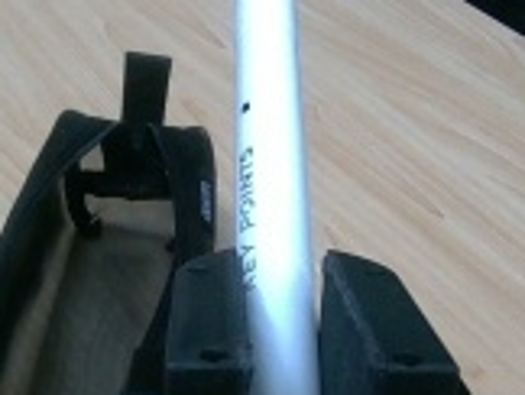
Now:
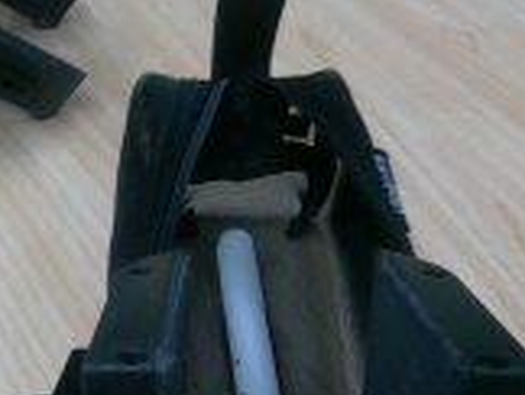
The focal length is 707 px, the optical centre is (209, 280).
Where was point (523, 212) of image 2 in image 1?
[342, 233]
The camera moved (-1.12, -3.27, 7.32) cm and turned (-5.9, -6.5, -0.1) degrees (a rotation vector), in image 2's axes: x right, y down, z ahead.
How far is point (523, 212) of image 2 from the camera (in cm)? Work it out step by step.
Same point in image 1: (342, 233)
Lens distortion: small
Without the rotation = (342, 233) rotated by (5.9, 6.5, 0.1) degrees = (430, 157)
Disparity in x = 430 - 523 = -93 px
Pixels from centre = 430 - 209 = 221 px
Depth = (focal length * move right - pixels from centre * move ahead) / disparity = (707 * (-1.12) - 221 * 7.32) / (-93) = (-791.84 - 1617.72) / (-93) = -2409.56 / (-93) = 25.9 cm
